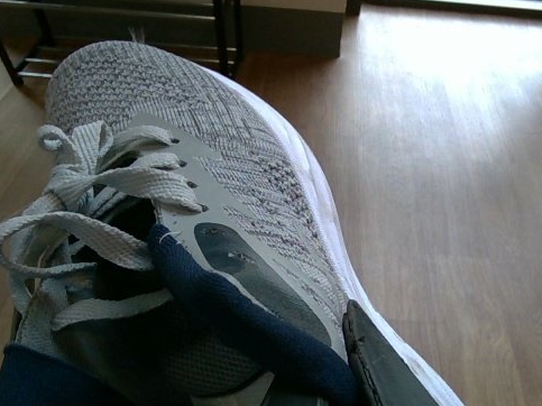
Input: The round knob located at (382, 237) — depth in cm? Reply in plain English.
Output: There isn't a round knob in this view.
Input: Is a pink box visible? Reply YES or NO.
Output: NO
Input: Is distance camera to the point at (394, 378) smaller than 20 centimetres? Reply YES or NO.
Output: YES
